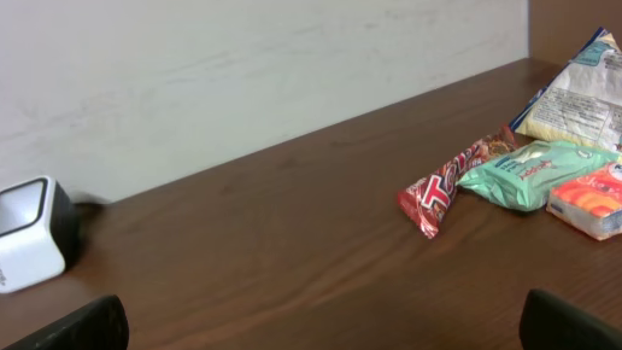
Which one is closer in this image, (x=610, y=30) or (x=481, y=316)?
(x=481, y=316)

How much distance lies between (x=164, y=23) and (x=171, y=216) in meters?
0.252

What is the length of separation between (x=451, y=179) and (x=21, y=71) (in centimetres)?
53.4

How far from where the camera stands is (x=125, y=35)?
0.511m

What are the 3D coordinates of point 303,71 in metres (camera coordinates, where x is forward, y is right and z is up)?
(0.585, -0.011, 0.152)

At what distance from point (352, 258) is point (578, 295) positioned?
0.563 feet

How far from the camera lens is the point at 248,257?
1.298ft

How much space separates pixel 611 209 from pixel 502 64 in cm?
43.9

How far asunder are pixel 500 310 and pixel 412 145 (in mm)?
273

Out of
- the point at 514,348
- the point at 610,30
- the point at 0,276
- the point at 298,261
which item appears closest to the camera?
the point at 514,348

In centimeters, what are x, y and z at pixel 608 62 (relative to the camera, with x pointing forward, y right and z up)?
(35.0, 27.0, 10.2)

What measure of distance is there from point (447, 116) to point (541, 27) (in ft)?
0.815

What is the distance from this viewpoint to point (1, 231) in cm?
45.2

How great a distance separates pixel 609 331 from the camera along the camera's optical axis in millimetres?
70

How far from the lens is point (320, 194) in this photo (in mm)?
459

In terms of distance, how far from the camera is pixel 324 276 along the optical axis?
34.2 centimetres

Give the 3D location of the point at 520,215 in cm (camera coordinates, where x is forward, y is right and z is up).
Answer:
(34.0, 18.5, -3.6)

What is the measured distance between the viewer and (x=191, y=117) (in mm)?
571

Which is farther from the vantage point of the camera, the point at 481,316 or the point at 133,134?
the point at 133,134

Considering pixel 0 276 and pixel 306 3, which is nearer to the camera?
pixel 0 276

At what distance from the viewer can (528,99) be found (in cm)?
52.7

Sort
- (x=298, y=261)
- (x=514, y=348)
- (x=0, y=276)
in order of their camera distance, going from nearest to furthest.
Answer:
(x=514, y=348), (x=298, y=261), (x=0, y=276)

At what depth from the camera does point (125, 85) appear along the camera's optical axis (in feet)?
1.751
